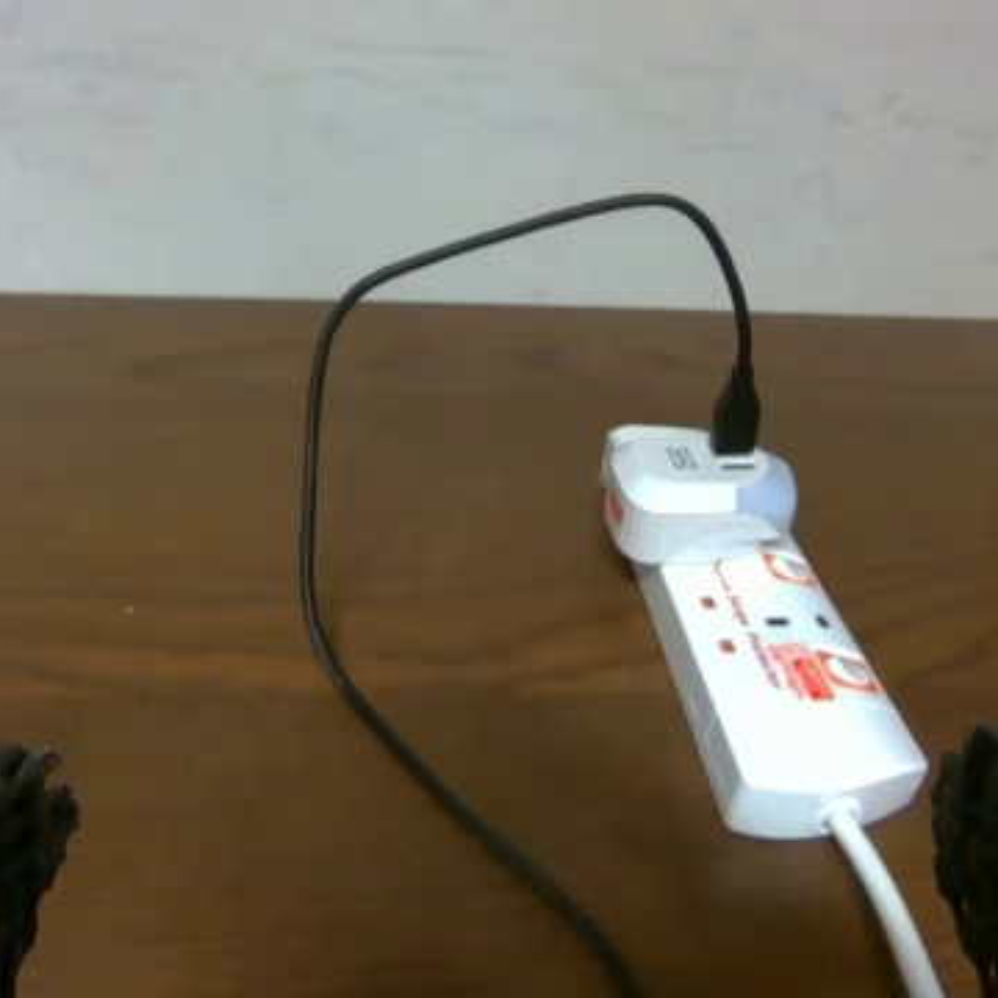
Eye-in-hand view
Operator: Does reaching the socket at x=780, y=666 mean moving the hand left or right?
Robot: right
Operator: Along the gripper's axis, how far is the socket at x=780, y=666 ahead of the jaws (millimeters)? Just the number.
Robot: 177
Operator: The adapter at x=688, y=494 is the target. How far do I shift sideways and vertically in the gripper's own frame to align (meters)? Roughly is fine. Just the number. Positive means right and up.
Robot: (0.08, -0.07)
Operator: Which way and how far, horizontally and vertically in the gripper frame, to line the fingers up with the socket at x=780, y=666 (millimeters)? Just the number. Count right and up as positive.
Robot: (99, -106)
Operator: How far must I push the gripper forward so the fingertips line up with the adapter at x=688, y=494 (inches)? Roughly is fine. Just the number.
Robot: 9
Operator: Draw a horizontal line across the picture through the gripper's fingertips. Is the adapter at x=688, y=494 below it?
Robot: no
